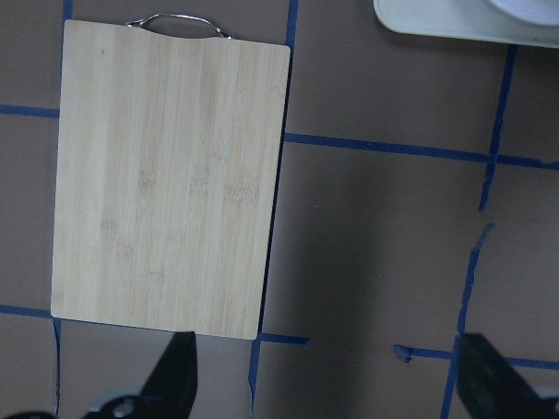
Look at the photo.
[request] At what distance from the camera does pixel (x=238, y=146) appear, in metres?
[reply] 0.47 m
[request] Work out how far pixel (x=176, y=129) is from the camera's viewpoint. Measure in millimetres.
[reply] 469 mm
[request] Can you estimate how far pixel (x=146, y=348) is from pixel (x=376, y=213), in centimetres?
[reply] 32 cm
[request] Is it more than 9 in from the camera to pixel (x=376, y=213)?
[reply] yes
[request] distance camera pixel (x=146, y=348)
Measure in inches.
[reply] 20 in
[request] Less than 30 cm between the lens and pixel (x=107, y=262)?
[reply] no
